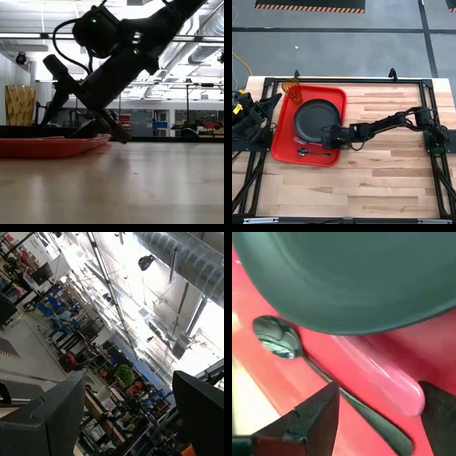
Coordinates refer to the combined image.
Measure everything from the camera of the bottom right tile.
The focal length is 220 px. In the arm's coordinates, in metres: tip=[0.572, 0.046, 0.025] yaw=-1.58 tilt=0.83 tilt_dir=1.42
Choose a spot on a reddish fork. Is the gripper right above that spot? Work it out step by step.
Reddish fork: at (377, 376)
Spot straight below the gripper: (382, 389)
Offset right in the picture ≈ -0.003 m
Offset up in the picture ≈ 0.006 m
Picture right, in the arm's axes = (cos(yaw), sin(yaw)) = (cos(-1.58), sin(-1.58)) = (-0.009, -1.000)
Picture up, in the arm's axes = (-sin(yaw), cos(yaw)) = (1.000, -0.009)
Move = offset right · picture right + offset up · picture up = -0.003 · (-0.009, -1.000) + 0.006 · (1.000, -0.009) = (0.006, 0.003) m
Target = tip + move = (0.572, 0.046) + (0.006, 0.003) = (0.578, 0.049) m
Distance to move = √(0.006² + 0.003²) = 0.007 m
Lined up (within 0.02 m)? 0.007 < 0.02, so yes
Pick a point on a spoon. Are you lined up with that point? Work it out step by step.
Spoon: at (279, 339)
Spot straight below the gripper: (382, 389)
Offset right in the picture ≈ -0.113 m
Offset up in the picture ≈ 0.009 m
Picture right, in the arm's axes = (cos(yaw), sin(yaw)) = (cos(-1.58), sin(-1.58)) = (-0.009, -1.000)
Picture up, in the arm's axes = (-sin(yaw), cos(yaw)) = (1.000, -0.009)
Move = offset right · picture right + offset up · picture up = -0.113 · (-0.009, -1.000) + 0.009 · (1.000, -0.009) = (0.010, 0.113) m
Target = tip + move = (0.572, 0.046) + (0.010, 0.113) = (0.582, 0.159) m
Distance to move = √(0.010² + 0.113²) = 0.113 m
Lined up (within 0.02 m)? 0.113 ≥ 0.02, so no
